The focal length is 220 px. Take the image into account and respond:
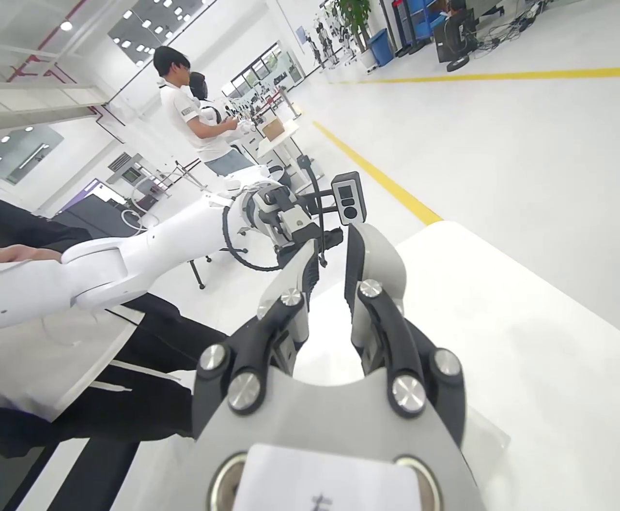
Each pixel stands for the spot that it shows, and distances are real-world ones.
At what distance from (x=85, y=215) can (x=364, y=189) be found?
4607mm

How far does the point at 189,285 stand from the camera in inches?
106.39

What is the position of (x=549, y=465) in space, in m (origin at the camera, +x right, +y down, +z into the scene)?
(0.254, 0.262, 0.244)

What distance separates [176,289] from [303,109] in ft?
17.16

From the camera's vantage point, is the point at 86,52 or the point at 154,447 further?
the point at 86,52

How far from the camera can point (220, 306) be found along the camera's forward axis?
2069 mm

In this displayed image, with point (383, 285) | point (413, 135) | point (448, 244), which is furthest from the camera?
point (413, 135)

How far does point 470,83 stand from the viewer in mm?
2296

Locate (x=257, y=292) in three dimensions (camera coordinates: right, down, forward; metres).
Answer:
(-0.632, 0.473, 1.908)

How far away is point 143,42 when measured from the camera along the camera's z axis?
5049 millimetres

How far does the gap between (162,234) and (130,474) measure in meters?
2.06

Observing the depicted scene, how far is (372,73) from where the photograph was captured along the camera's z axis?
4.71 m

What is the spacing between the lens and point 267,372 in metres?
0.06

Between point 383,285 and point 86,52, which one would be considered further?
point 86,52

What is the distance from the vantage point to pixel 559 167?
1.20m

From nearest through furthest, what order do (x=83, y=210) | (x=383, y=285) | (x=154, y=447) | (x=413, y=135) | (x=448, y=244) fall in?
(x=383, y=285) → (x=448, y=244) → (x=154, y=447) → (x=413, y=135) → (x=83, y=210)

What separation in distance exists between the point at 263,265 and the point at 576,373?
208.9 centimetres

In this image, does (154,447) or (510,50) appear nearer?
(154,447)

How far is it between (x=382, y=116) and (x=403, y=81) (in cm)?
103.9

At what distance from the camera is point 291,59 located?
6082 millimetres

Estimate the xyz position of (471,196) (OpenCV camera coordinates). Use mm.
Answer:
(916, -270, 1383)

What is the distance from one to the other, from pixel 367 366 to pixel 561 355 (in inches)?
15.48

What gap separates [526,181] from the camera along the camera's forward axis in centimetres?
125.5
